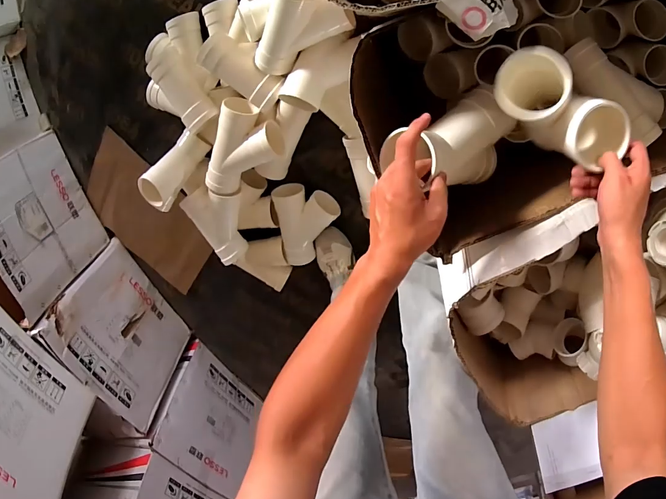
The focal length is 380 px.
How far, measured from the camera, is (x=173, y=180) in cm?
76.1

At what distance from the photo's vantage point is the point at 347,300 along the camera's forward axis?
0.380 metres

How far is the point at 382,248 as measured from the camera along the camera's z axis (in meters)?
0.392

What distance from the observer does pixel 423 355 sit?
0.599 m

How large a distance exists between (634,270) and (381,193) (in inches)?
11.07

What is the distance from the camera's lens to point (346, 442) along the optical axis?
52.6cm

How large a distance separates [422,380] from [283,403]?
0.306 metres

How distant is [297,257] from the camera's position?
955 mm

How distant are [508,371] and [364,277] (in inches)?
21.98

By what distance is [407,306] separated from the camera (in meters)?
0.735

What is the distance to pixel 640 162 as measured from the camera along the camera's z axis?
29.2 cm

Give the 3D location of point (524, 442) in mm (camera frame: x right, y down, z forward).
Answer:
(376, 418, 635)

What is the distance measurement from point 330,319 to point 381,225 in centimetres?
11.2

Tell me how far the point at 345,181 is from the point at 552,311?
0.569m

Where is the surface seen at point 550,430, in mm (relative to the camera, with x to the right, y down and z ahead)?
(409, 375, 591)

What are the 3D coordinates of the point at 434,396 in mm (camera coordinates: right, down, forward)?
(144, 225, 521)

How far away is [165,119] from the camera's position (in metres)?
0.878

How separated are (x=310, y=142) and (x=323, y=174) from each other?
9.7 centimetres
